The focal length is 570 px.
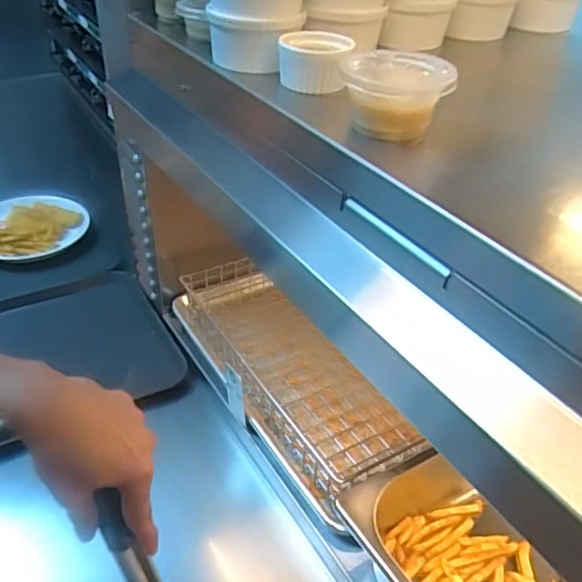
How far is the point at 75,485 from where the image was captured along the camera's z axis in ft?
1.199

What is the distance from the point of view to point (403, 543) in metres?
0.573

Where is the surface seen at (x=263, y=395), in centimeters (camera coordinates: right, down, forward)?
(-3.4, 12.8, 68.2)

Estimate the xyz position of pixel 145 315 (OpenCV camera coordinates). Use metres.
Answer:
(-0.228, 0.040, 0.874)

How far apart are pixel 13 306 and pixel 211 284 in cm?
33.4

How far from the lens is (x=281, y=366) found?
786mm

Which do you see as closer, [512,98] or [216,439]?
[512,98]

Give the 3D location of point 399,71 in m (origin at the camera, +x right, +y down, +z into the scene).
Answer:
(0.073, -0.149, 0.410)

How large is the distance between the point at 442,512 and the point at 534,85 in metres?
0.481

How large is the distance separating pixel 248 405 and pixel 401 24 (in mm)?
450

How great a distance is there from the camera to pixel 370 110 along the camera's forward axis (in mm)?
380

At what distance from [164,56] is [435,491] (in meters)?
0.538

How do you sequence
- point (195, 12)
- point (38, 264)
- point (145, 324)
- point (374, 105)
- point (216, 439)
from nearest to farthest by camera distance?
point (374, 105) < point (195, 12) < point (216, 439) < point (145, 324) < point (38, 264)

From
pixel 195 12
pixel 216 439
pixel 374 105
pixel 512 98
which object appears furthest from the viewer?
pixel 216 439

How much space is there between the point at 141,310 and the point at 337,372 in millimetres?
324

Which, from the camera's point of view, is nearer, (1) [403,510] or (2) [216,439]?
(1) [403,510]

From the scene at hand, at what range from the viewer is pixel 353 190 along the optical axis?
0.390m

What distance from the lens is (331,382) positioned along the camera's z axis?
75.9 centimetres

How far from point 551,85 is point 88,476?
63.6 cm

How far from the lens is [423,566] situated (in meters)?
0.561

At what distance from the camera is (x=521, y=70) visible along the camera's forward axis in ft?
2.137

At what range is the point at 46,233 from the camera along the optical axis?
102.0 cm

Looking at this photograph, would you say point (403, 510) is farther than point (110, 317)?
No
